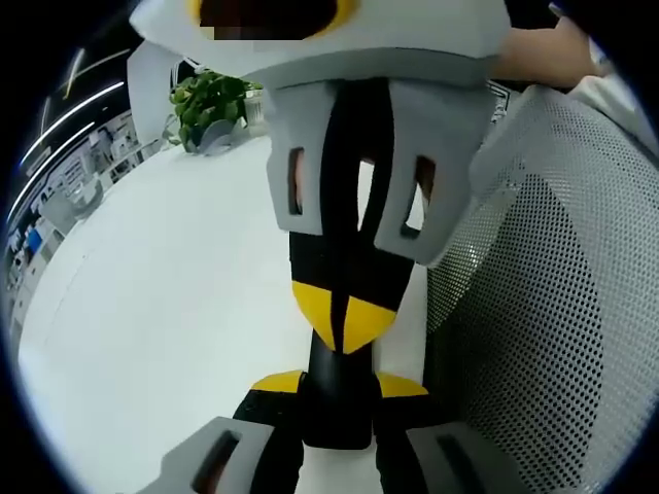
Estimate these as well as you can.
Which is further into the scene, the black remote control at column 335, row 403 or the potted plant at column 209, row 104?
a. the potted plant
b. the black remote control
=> a. the potted plant
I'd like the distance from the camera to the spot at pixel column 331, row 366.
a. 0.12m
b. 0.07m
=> a. 0.12m
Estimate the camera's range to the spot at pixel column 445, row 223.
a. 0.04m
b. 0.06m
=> b. 0.06m
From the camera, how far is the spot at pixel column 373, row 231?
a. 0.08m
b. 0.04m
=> a. 0.08m
